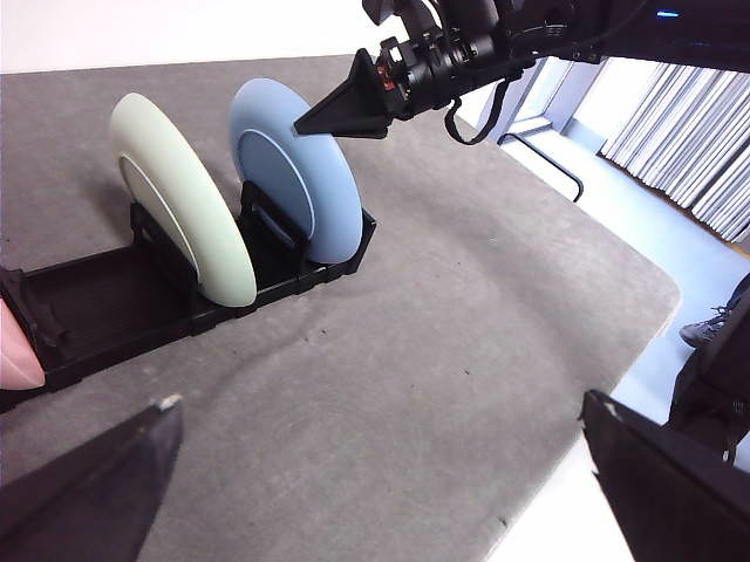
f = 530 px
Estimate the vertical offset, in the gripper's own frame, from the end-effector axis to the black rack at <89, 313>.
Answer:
down by 12.2 centimetres
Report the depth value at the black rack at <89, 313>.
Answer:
47.5 centimetres
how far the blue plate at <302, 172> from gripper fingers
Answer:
37.8 centimetres
